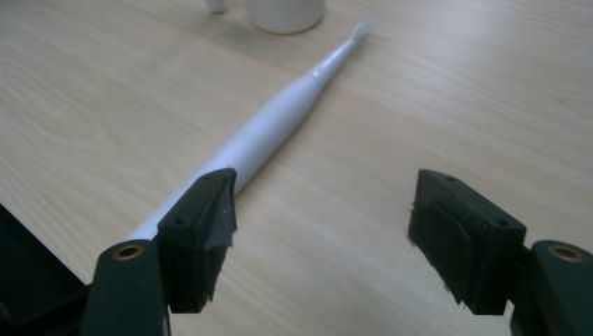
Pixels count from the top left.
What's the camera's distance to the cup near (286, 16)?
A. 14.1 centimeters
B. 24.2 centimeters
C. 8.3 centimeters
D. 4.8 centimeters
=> B.
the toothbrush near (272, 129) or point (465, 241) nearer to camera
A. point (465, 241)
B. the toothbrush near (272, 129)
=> A.
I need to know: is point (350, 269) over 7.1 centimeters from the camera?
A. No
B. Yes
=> B.
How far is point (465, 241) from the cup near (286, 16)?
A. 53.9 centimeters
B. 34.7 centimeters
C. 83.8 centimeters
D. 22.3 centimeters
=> D.
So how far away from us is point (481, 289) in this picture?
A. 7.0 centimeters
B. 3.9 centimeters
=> A.
